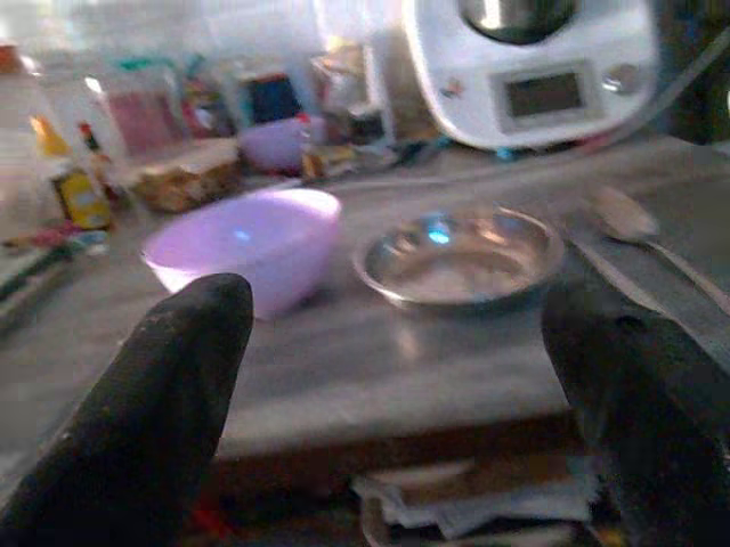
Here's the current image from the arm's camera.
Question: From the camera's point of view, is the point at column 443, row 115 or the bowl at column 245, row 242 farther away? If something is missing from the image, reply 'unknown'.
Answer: The point at column 443, row 115

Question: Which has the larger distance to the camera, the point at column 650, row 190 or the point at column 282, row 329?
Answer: The point at column 650, row 190

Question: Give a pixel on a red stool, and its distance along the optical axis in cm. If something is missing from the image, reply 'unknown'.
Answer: unknown

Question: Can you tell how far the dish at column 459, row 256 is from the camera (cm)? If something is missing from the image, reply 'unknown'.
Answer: 35.4 cm

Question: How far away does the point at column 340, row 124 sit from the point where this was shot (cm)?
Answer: 70.9 cm

